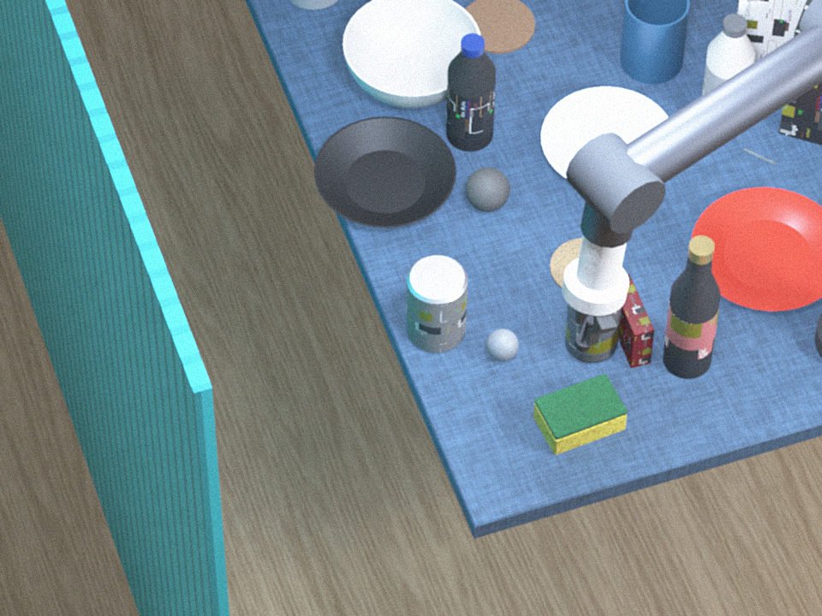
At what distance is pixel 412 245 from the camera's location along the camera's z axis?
13.357 ft

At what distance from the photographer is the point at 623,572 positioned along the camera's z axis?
15.315 ft

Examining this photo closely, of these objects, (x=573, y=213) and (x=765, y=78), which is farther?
(x=573, y=213)

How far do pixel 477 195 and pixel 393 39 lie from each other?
0.997 feet

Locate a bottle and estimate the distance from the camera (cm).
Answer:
[471,96], 407.1 cm

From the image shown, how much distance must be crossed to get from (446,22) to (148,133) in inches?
40.19

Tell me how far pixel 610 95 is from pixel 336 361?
0.863m

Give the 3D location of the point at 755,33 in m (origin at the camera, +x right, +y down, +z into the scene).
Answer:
(0.443, -0.353, 4.143)

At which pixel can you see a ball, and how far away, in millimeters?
[502, 345], 3937 millimeters

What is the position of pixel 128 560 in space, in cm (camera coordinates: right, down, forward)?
(-39.8, 35.7, 455.3)

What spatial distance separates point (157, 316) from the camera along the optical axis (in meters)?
3.508

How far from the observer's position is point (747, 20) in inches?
162.36

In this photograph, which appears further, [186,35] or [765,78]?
[186,35]

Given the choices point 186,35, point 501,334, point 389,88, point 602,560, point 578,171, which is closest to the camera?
point 578,171

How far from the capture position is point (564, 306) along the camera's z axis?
13.178 feet

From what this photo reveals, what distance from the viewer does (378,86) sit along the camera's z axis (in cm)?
421.6

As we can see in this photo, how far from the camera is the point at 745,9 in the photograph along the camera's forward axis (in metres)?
4.109

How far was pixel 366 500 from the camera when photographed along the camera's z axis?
4.738 meters

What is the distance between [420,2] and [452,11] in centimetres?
4.5
